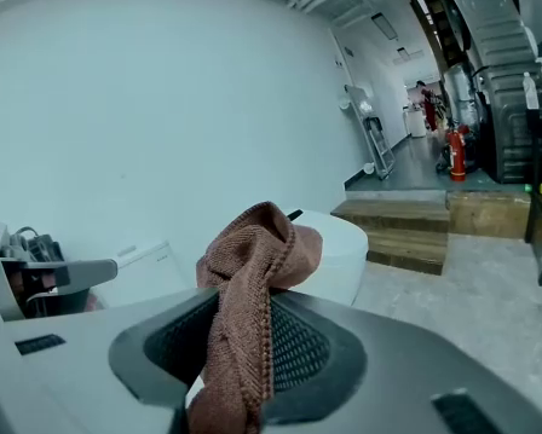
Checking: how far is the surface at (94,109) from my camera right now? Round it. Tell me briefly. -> From the viewpoint of this photo, the surface at (94,109) is 21 in away.
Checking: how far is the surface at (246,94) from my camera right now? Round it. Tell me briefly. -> From the viewpoint of this photo, the surface at (246,94) is 42 in away.
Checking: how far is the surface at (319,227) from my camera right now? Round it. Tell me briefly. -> From the viewpoint of this photo, the surface at (319,227) is 38 in away.
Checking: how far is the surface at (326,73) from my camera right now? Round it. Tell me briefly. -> From the viewpoint of this photo, the surface at (326,73) is 67 in away.
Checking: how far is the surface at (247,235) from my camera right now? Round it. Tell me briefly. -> From the viewpoint of this photo, the surface at (247,235) is 4 in away.
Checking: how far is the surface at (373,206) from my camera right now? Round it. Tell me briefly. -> From the viewpoint of this photo, the surface at (373,206) is 63 in away.
